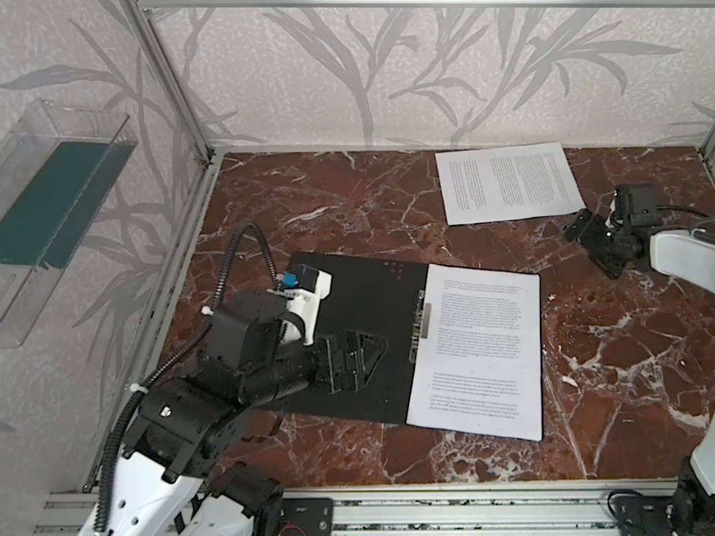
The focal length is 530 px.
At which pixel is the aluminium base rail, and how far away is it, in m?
(561, 525), 0.768 m
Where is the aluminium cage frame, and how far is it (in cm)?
(298, 503), 77.0 cm
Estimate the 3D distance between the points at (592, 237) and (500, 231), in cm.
21.6
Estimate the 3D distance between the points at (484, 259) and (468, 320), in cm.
14.0
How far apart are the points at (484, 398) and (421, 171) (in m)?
0.524
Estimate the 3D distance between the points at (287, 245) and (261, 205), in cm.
12.9
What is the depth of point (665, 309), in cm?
98.1
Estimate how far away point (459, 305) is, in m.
0.981
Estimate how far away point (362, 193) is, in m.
1.158
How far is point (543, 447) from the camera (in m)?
0.831
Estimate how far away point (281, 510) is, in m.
0.687
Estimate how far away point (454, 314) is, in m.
0.970
